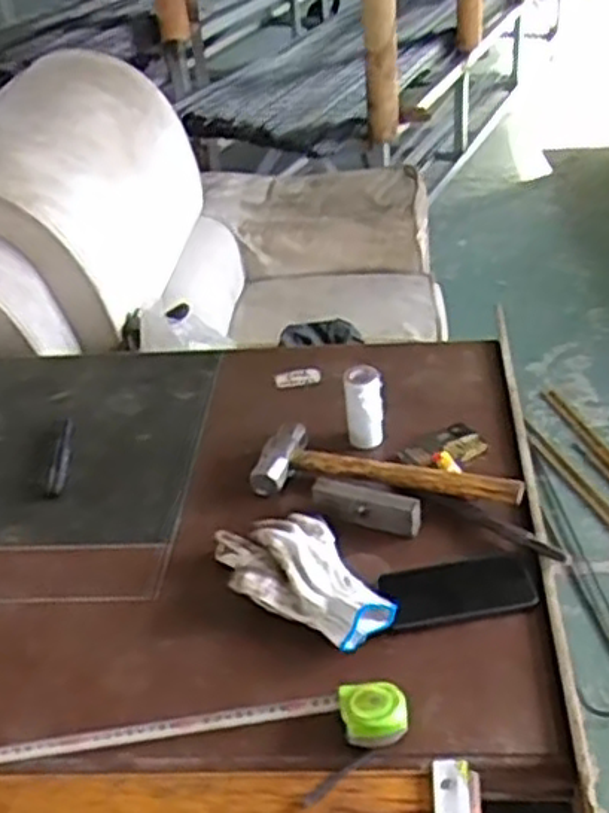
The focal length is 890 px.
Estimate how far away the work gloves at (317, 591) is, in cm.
91.6
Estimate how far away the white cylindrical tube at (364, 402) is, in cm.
111.6
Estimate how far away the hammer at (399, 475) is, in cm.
103.8
